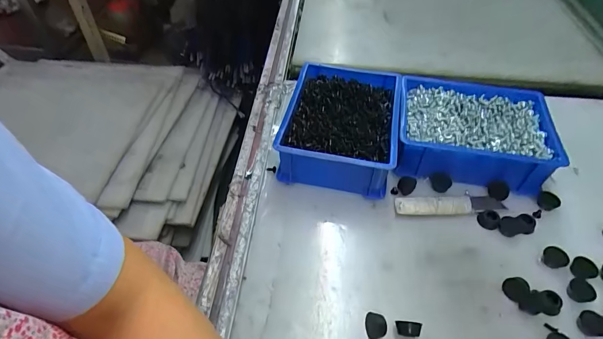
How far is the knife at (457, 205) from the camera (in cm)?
46.0
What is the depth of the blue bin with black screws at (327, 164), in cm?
51.7
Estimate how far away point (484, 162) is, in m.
0.479
